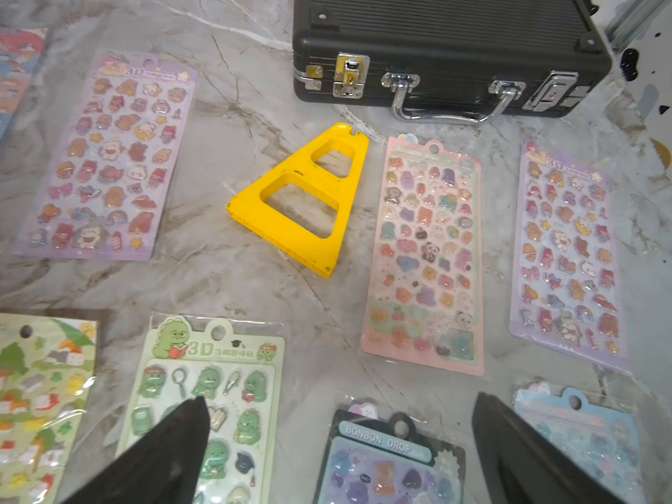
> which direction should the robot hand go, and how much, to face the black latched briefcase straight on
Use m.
Approximately 0.087 m to the right and 0.125 m up.
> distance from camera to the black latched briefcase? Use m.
I'd say 0.243 m.
